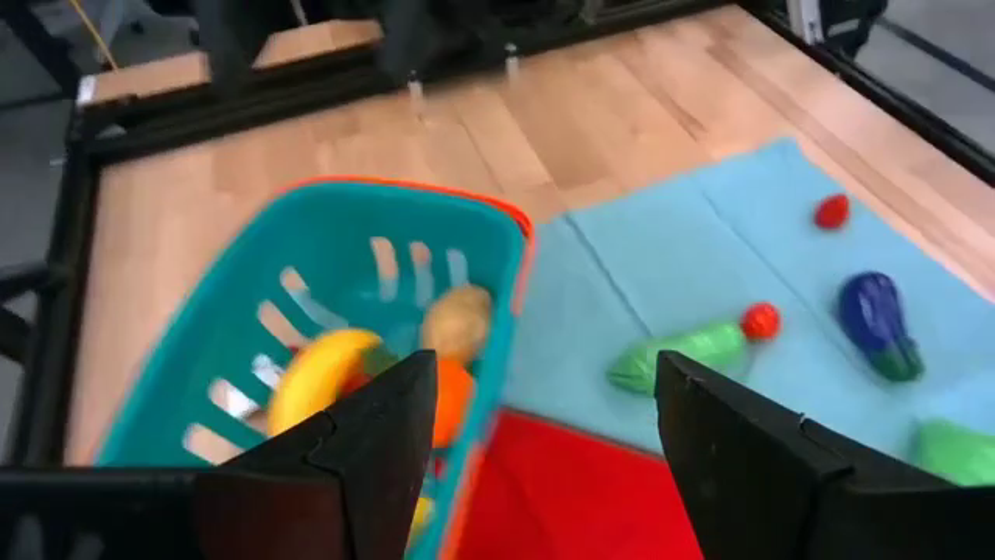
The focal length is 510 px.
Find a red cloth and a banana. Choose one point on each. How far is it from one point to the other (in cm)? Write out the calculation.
Red cloth: at (576, 500), depth ≈ 27.9 cm
Banana: at (344, 355), depth ≈ 30.6 cm
Offset in the image plane ≈ 15.7 cm
Depth offset = 30.6 − 27.9 = 2.7 cm
Distance = √(offset in the image plane² + depth offset²) = √(15.7² + 2.7²) = 15.9 cm
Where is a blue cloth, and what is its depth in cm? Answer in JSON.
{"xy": [658, 262], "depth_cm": 37.3}
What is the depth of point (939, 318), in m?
0.335
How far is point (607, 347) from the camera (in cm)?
33.4
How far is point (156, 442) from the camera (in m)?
0.233
